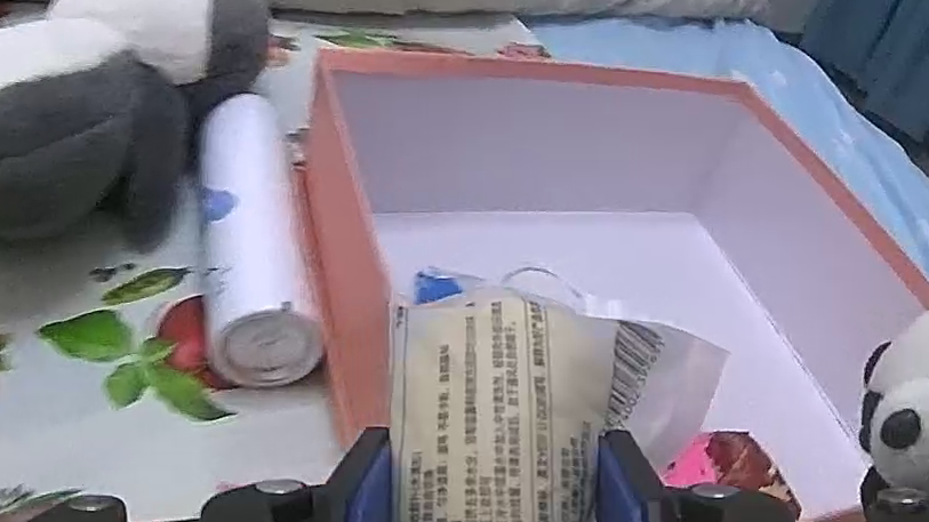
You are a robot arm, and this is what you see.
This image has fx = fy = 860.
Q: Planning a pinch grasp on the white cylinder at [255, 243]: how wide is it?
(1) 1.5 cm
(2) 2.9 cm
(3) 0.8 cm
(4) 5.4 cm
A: (4)
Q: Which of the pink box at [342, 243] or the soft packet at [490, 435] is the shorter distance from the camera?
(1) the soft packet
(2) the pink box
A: (1)
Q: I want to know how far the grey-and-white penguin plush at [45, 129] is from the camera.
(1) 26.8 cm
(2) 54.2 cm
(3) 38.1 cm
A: (3)
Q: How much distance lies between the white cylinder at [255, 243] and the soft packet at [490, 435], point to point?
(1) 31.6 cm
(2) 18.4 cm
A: (1)
